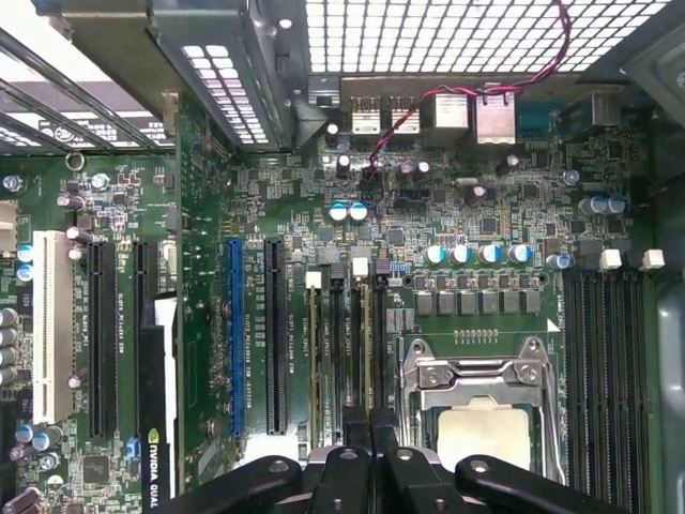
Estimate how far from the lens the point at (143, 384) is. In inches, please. The camera is 5.2 inches from the point at (143, 384).
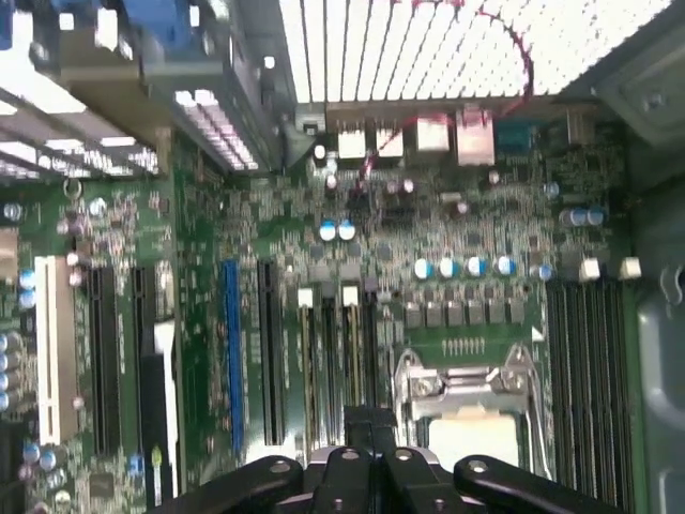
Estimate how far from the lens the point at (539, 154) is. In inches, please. The camera is 8.6 inches from the point at (539, 154).
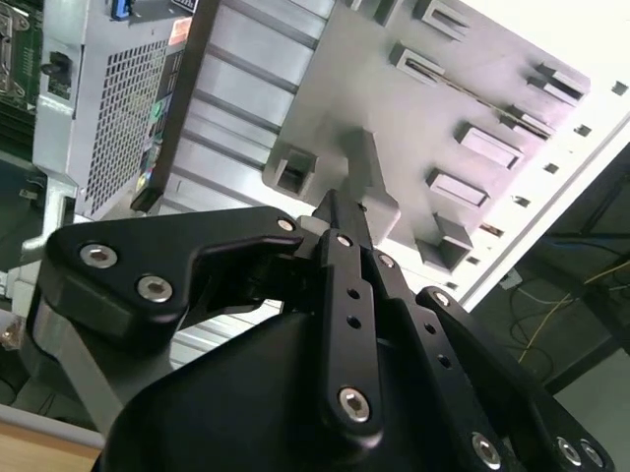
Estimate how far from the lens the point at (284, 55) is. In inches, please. The camera is 12.6 inches from the point at (284, 55).
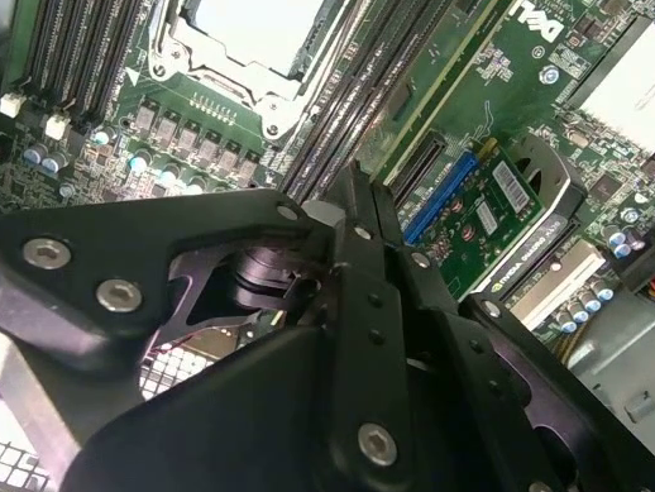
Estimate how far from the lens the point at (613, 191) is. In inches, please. The camera is 9.6 inches from the point at (613, 191).
